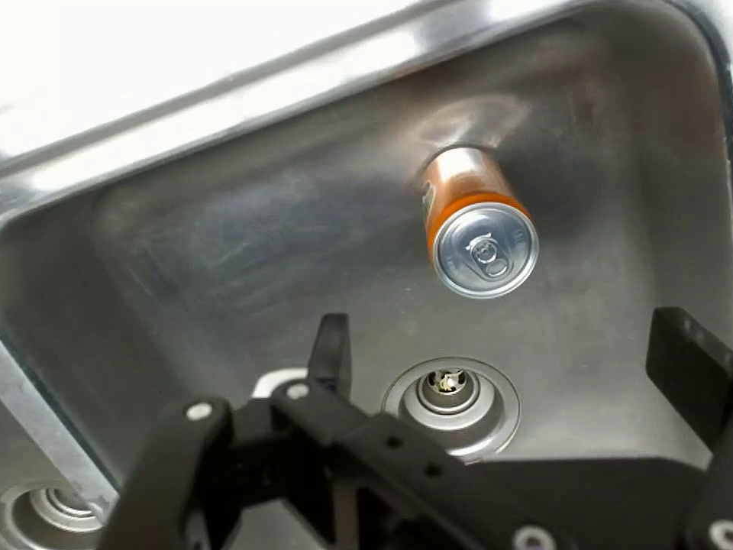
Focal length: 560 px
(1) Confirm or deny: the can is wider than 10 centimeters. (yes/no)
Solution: No.
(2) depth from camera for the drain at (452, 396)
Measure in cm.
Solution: 50.0
